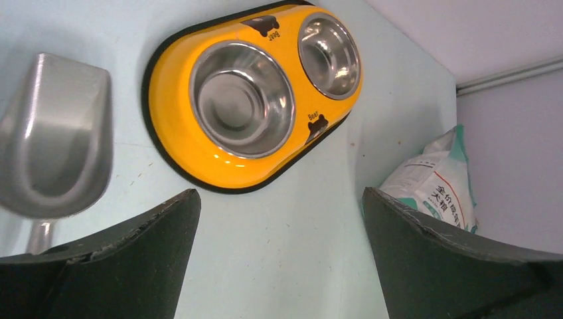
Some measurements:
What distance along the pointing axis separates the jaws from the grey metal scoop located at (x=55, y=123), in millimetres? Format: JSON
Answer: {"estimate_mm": 108}
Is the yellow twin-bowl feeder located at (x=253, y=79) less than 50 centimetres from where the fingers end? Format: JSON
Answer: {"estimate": true}
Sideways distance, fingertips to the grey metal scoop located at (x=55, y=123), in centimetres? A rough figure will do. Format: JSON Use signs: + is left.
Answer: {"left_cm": 20}
